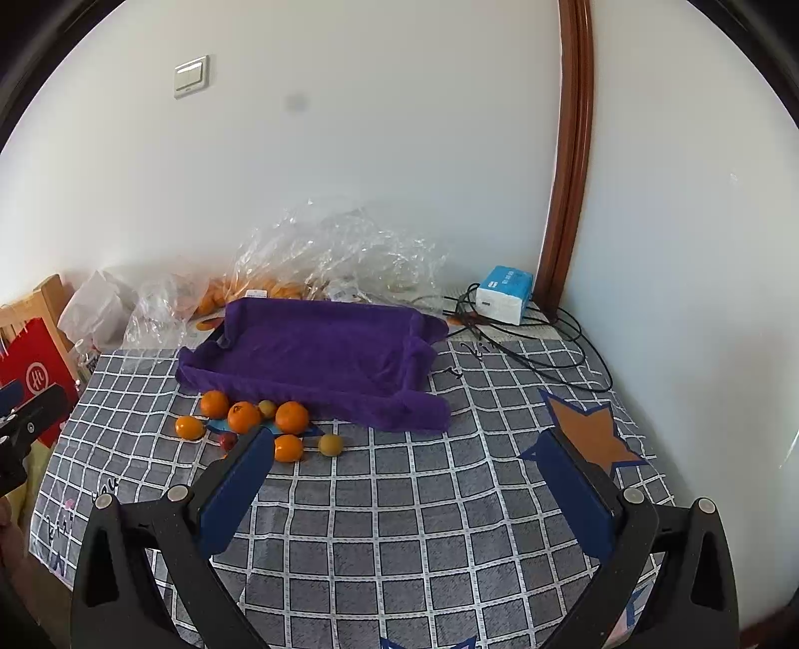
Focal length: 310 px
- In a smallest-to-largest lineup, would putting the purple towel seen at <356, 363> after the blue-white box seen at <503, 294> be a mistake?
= no
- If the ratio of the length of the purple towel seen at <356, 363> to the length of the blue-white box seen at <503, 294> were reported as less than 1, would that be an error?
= yes
